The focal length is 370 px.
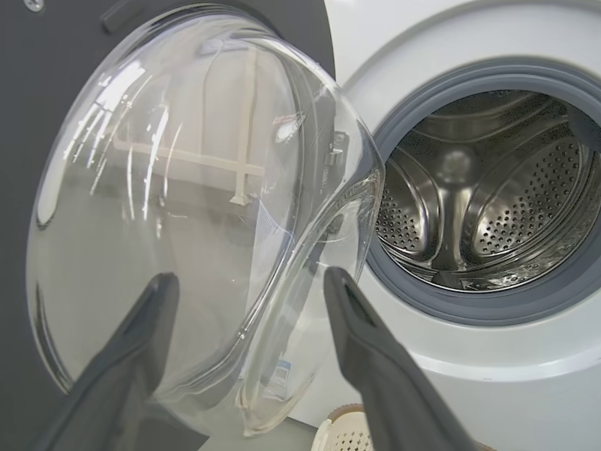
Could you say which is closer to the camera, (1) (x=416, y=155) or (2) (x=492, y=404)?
(2) (x=492, y=404)

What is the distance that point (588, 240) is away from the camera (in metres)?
0.451

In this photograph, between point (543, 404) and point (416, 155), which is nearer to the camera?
point (543, 404)

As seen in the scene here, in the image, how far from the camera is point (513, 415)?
1.710ft

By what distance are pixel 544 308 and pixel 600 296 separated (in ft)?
0.194

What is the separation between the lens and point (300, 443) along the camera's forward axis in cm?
61.1

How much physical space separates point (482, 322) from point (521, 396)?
0.109 metres

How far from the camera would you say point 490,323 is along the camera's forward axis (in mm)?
506

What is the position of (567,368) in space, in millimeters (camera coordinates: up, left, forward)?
(-175, -327, 485)

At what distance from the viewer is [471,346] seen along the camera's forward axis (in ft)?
1.716

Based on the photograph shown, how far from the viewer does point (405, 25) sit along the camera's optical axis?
1.309ft

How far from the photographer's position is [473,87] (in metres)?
0.416

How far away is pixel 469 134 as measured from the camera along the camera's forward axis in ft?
2.098

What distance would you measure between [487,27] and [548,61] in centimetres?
7.0

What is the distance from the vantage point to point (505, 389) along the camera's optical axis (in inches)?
20.18

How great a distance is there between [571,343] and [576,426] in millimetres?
117

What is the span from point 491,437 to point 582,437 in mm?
109

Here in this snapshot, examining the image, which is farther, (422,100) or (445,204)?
(445,204)

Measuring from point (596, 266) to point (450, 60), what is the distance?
287 millimetres

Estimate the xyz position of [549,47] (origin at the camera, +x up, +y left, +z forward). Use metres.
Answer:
(0.178, -0.249, 0.384)

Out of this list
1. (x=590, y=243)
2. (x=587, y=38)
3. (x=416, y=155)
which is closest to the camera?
(x=587, y=38)

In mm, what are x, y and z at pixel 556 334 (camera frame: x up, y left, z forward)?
(-135, -315, 488)

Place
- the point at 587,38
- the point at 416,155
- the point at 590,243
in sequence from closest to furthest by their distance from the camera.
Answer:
the point at 587,38 < the point at 590,243 < the point at 416,155
